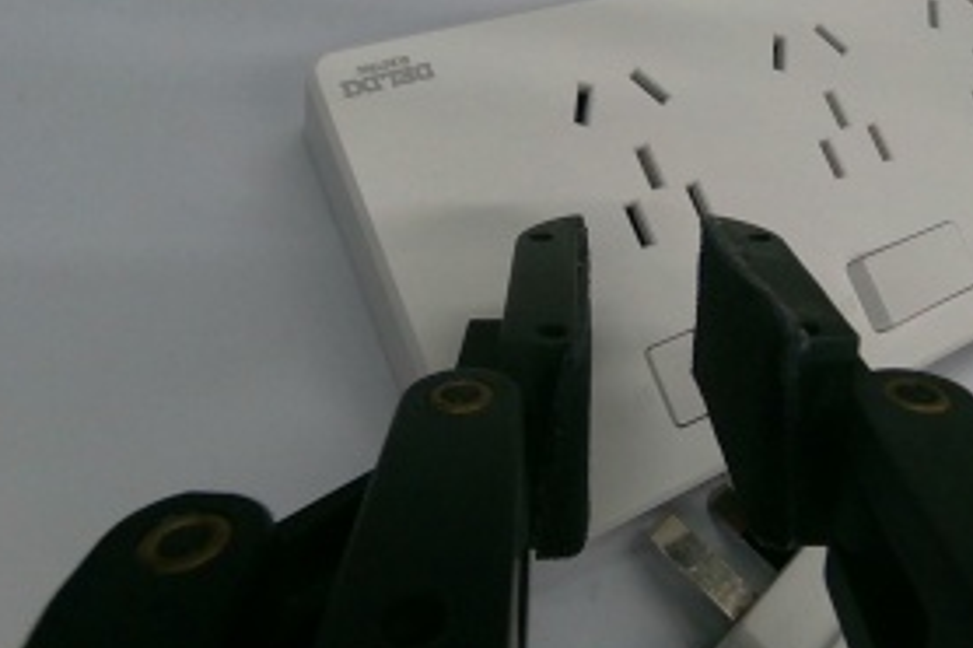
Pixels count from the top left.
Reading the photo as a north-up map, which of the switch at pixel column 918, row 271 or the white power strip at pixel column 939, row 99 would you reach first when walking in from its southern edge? The switch
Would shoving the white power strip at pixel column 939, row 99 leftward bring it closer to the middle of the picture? Yes
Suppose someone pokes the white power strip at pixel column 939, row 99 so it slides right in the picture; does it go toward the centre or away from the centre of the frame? Away from the centre
